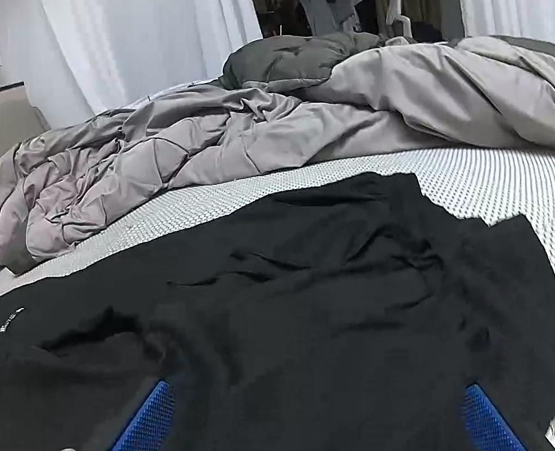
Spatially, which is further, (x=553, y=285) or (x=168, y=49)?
(x=168, y=49)

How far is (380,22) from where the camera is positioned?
313.2cm

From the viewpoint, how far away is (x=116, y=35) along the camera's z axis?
152.3cm

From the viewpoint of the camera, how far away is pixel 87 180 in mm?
768

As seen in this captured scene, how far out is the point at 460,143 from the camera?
1.733 ft

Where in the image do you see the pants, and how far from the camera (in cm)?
[303, 321], 20.6 cm

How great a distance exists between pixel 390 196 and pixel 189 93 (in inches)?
25.11

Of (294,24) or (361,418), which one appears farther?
(294,24)

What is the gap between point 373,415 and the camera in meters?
0.135

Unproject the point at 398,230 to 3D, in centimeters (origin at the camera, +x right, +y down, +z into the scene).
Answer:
(10.0, 0.3, 27.8)

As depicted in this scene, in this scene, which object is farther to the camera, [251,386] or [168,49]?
[168,49]

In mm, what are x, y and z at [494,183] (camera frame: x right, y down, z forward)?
(265, -62, 369)

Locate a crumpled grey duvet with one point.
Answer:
(303, 124)

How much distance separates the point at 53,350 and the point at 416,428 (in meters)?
0.318

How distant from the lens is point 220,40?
1.547 meters

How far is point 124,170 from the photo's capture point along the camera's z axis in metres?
0.725

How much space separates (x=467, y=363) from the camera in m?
0.140

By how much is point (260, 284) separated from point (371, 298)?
8.5 cm
